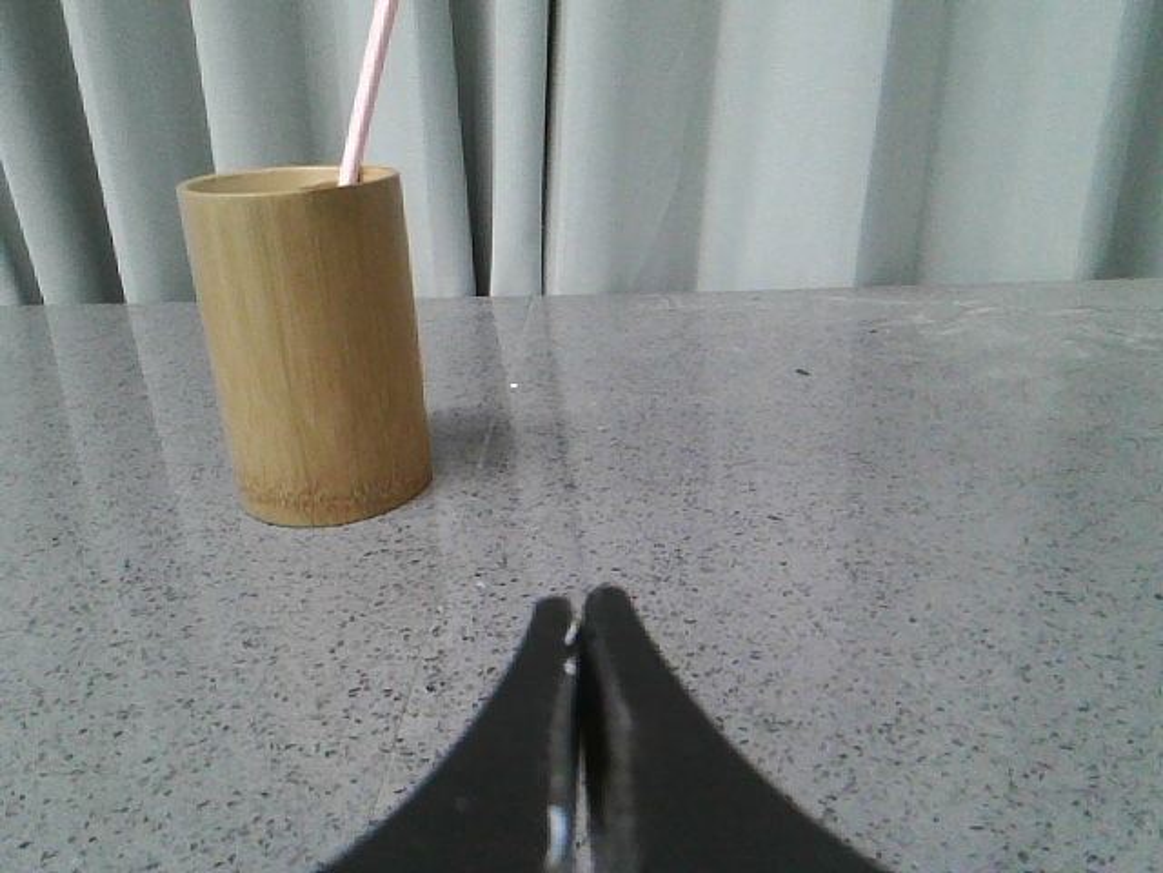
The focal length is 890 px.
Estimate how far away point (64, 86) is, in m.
0.674
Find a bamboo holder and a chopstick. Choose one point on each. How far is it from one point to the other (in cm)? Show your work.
Bamboo holder: at (311, 348), depth ≈ 32.0 cm
Chopstick: at (366, 93), depth ≈ 36.8 cm
Offset across the image ≈ 10.8 cm
Depth offset = 36.8 - 32.0 = 4.8 cm
Total distance = √(offset across the image² + depth offset²) = √(10.8² + 4.8²) = 11.8 cm
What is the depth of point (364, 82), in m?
0.369
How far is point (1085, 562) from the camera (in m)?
0.311
